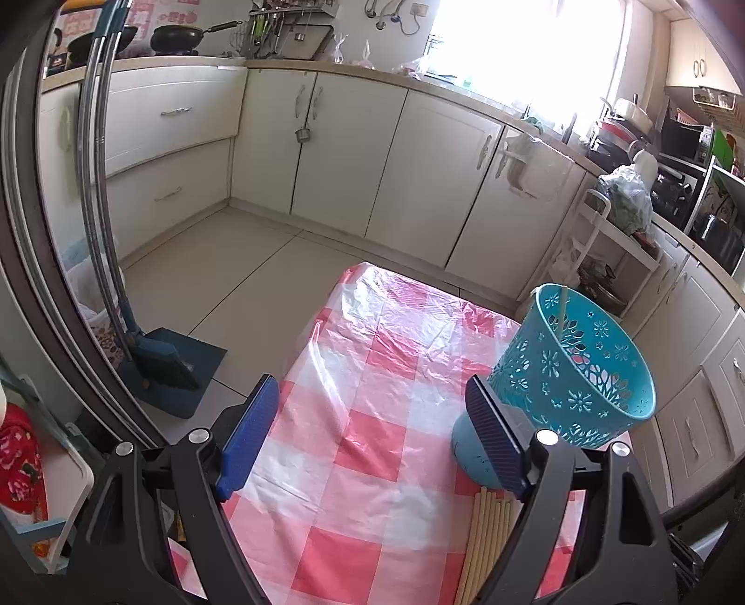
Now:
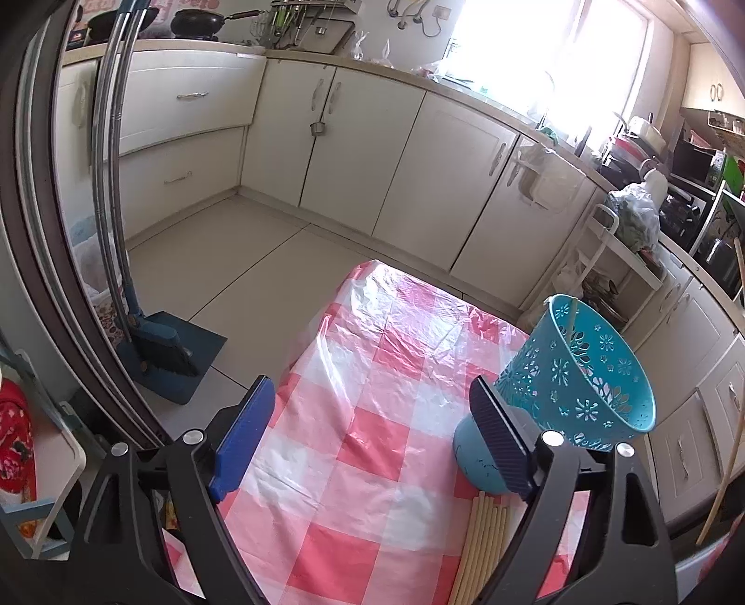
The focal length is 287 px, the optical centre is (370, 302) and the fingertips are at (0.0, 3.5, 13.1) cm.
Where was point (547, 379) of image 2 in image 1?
[538, 371]
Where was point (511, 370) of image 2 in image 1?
[502, 364]
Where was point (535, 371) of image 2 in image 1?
[525, 364]
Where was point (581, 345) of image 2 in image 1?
[575, 333]
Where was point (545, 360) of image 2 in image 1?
[534, 353]
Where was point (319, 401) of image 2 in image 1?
[313, 407]
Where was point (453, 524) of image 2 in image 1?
[455, 521]
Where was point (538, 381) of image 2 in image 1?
[529, 374]
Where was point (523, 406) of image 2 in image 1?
[515, 401]
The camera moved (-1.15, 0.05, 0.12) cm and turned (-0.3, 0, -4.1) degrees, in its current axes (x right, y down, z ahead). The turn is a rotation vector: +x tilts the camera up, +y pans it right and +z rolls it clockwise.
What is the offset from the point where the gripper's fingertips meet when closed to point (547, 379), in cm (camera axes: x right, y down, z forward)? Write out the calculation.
In image 1: (538, 371)
Lens distortion: too large to triangulate
Estimated depth: about 14.8 cm
Right of the camera: about 11.0 cm
Down from the camera: about 4.7 cm
From the fingertips = (right, down, depth) - fingertips = (11.0, 4.7, 14.8) - (0.0, 3.5, 13.1) = (11.0, 1.2, 1.7) cm
Between the fingers? no
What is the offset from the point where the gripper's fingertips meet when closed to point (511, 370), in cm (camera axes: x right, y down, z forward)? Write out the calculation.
In image 1: (502, 364)
Lens distortion: too large to triangulate
Estimated depth: about 19.6 cm
Right of the camera: about 10.8 cm
Down from the camera: about 5.2 cm
From the fingertips = (right, down, depth) - fingertips = (10.8, 5.2, 19.6) - (0.0, 3.5, 13.1) = (10.8, 1.7, 6.5) cm
Between the fingers? no
